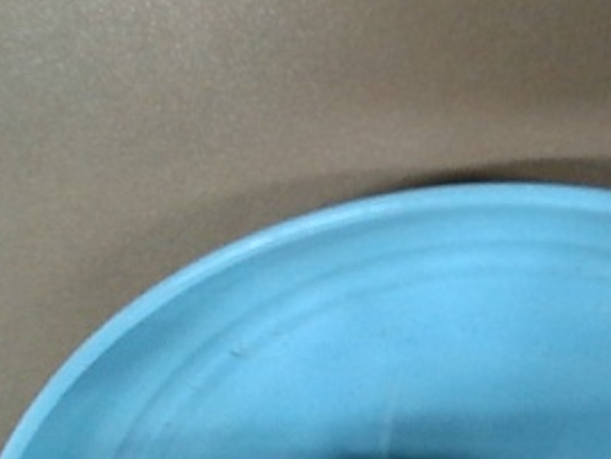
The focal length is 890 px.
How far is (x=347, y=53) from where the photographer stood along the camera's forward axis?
153 millimetres

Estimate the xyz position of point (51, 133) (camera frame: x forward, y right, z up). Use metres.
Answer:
(0.169, -0.045, 0.017)

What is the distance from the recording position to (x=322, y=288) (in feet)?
0.507

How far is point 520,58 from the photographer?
0.147 meters

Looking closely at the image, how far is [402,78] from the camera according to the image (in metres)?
0.152

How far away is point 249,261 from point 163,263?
35 millimetres

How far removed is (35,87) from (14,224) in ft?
0.087

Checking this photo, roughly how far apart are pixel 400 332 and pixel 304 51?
5.2cm

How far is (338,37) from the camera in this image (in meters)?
0.153

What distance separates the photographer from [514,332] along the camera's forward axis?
15.3 centimetres

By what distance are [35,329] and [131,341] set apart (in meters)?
0.038

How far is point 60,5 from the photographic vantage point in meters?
0.162

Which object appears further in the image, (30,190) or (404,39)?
(30,190)

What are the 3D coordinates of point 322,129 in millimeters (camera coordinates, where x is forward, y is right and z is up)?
(158, 3, 18)

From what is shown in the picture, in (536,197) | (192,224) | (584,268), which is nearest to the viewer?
(536,197)

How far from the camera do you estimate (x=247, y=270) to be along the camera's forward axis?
0.477 ft

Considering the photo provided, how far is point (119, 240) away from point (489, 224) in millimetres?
71

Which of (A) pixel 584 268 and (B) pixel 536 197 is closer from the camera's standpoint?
(B) pixel 536 197

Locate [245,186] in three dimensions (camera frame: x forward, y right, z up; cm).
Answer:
(16.4, -1.0, 0.8)

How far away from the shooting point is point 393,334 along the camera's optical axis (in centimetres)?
15.8

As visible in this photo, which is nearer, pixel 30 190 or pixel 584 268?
pixel 584 268

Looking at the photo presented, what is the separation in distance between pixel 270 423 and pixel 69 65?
0.074 metres

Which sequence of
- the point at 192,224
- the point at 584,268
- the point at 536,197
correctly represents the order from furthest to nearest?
the point at 192,224, the point at 584,268, the point at 536,197
